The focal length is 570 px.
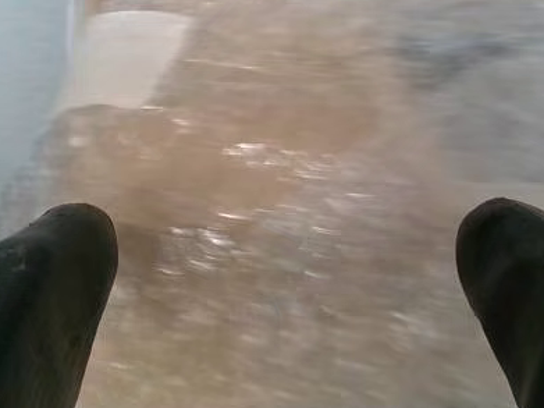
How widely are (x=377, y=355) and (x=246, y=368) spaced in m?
0.028

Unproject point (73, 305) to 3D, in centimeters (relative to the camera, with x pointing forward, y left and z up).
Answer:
(8.1, 2.9, -1.5)

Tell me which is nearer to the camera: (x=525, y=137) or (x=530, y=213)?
(x=530, y=213)

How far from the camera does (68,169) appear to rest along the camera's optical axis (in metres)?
0.115

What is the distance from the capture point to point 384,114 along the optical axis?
0.400ft

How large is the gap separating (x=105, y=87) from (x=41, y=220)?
41 millimetres

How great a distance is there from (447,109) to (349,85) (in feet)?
0.071

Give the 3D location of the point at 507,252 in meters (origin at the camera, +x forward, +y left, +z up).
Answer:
(0.088, -0.036, -0.007)

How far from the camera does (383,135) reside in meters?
0.119

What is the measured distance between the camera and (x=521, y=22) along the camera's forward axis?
0.440 feet

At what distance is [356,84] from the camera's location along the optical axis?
12.5cm

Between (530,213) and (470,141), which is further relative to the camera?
(470,141)

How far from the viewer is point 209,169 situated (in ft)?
0.374

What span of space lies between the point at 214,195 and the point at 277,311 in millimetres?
27

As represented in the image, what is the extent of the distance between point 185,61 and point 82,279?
0.058 m

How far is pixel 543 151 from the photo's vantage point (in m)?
0.122

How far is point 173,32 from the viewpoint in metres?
0.127

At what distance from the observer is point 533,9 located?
0.136 meters

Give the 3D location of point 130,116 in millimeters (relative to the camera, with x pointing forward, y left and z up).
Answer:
(117, 30, 18)

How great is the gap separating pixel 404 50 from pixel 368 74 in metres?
0.012
